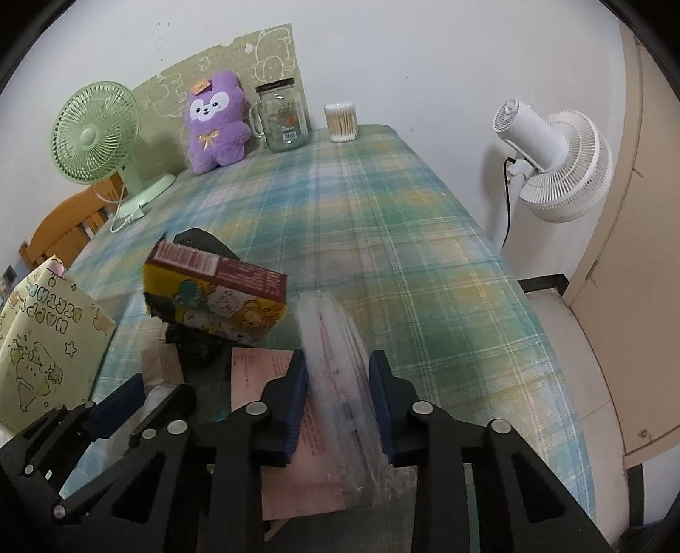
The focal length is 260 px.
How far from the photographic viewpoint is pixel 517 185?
17.35 inches

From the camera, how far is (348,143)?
1.348 ft

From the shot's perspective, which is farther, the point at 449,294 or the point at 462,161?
the point at 462,161

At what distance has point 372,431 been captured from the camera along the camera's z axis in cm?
9.7

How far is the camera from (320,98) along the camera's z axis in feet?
1.482

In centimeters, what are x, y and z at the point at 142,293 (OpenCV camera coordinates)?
(-20.3, 0.1, 21.6)

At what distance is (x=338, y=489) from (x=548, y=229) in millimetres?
1067

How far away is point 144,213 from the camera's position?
0.386m

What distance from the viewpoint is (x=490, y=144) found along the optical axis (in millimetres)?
517

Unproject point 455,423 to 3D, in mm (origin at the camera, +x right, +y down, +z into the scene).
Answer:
(37, 41, 68)

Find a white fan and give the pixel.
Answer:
(553,162)

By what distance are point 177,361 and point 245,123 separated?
0.503 metres

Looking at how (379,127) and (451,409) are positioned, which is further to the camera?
(379,127)

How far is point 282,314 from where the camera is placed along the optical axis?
0.418 feet

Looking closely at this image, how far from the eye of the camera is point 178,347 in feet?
0.461

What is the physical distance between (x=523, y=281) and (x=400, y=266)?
1076 millimetres

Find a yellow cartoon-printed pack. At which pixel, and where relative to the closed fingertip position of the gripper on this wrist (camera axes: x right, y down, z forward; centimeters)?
[221, 298], offset (-5.6, -3.4, -1.5)

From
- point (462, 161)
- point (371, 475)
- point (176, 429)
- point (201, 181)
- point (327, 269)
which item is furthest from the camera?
point (462, 161)

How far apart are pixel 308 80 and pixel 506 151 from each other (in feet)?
1.753

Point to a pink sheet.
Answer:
(264, 374)
